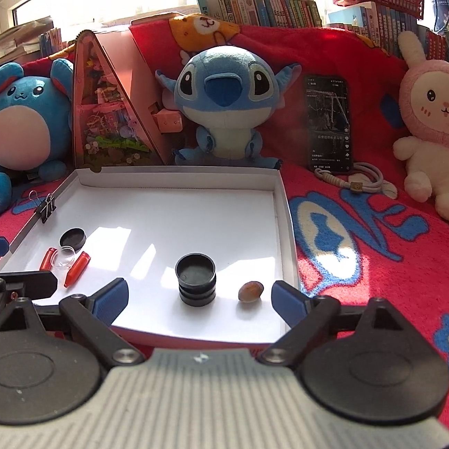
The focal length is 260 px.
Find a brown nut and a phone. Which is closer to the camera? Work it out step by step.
Brown nut: at (252, 290), depth ≈ 21.0 cm
Phone: at (330, 147), depth ≈ 36.7 cm
Comparison: 21.0 < 36.7
Closer to the camera: brown nut
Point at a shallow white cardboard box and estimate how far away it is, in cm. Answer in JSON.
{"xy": [142, 217], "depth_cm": 31.1}
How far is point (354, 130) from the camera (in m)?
0.360
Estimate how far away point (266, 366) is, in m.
0.051
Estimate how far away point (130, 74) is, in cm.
33.2
